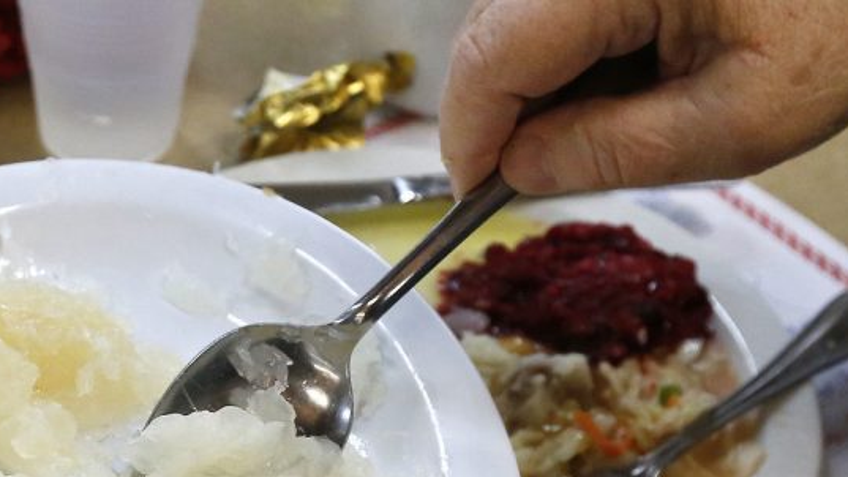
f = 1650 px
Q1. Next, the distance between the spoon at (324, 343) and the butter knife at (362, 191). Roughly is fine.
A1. The vector from the spoon at (324, 343) to the butter knife at (362, 191) has a length of 15 centimetres.

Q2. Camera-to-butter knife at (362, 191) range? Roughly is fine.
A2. Measured from the camera, the butter knife at (362, 191) is 70 centimetres away.

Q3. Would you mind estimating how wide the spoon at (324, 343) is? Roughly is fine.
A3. Side to side, the width of the spoon at (324, 343) is about 3 centimetres.

